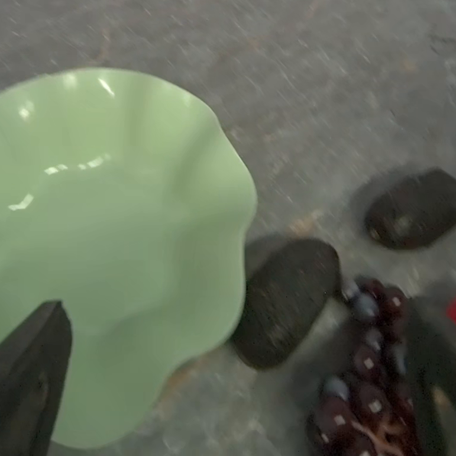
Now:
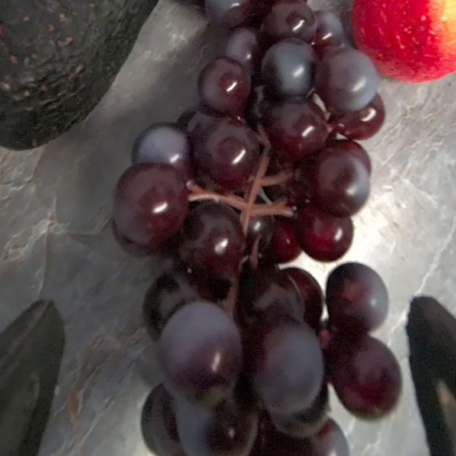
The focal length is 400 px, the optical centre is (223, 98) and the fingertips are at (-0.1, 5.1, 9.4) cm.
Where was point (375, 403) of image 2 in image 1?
out of view
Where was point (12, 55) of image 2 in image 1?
[276, 323]
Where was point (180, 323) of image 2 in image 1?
out of view
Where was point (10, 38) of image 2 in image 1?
[276, 315]
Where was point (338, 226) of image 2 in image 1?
out of view
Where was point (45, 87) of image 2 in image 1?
[286, 342]
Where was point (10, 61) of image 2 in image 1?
[275, 326]
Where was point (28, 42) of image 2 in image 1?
[283, 318]
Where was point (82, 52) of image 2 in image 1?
[302, 327]
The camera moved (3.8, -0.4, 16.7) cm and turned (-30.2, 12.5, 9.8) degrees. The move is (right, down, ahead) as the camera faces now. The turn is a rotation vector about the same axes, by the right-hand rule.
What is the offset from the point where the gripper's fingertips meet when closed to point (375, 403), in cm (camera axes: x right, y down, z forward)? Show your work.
In image 1: out of view, so can't triangulate
Depth by eye ≈ 9.7 cm
Right of the camera ≈ 3.7 cm
Down from the camera ≈ 6.9 cm
From the fingertips = (right, down, depth) - fingertips = (3.7, 6.9, 9.7) - (-0.1, 5.1, 9.4) = (3.8, 1.8, 0.3) cm
Between the fingers? maybe
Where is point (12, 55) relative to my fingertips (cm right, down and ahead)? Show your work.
In image 1: (276, 323)
Lens distortion: small
With the camera's turn undone = (276, 323) rotated by (30.2, -12.5, -9.8) degrees = (201, 88)
Parallax in x = 201 - 12 = 189 px
Pixels from centre = 201 - 223 = -22 px
Depth = (focal length × move right - pixels from centre × move ahead) / parallax = (400 × 3.8 - (-22) × 16.7) / 189 = (1520 - (-367.4)) / 189 = 1887.4 / 189 = 10.0 cm
Right of the camera = (x - centre x) × depth / focal length = (12 - 223) × 10.0 / 400 = -5.3 cm
Down from the camera = (y - centre y) × depth / focal length = (55 - 98) × 10.0 / 400 = -1.1 cm
From the fingertips = (right, down, depth) - fingertips = (-5.3, -1.1, 10.0) - (-0.1, 5.1, 9.4) = (-5.2, -6.2, 0.6) cm
Between the fingers? no
